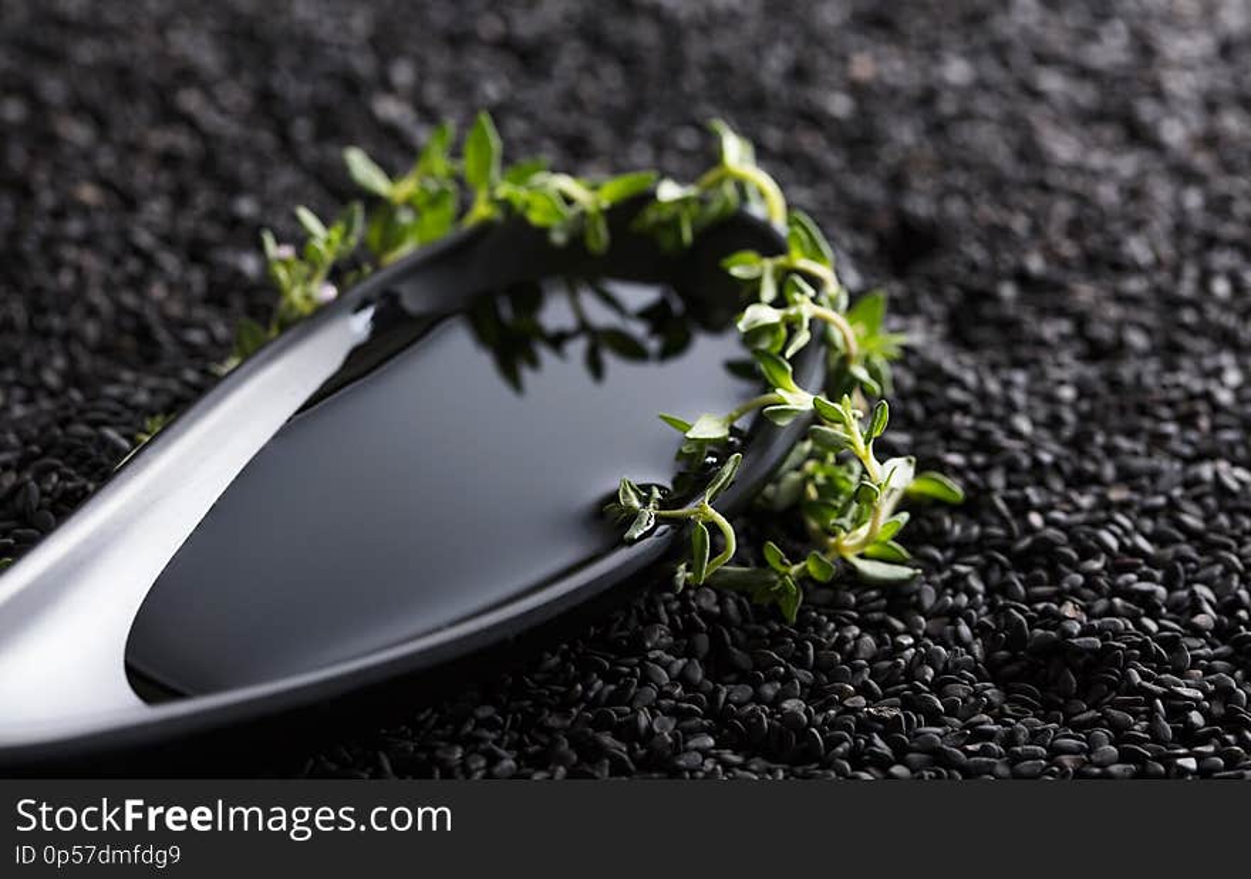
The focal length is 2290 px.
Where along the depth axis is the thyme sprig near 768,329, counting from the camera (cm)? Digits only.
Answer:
20.5
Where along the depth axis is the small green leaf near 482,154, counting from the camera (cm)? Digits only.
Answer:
23.0
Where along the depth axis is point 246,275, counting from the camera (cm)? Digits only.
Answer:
25.1
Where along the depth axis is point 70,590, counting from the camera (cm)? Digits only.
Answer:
18.2
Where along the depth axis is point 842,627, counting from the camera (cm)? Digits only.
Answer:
20.3
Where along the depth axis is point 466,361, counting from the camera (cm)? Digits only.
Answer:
21.8
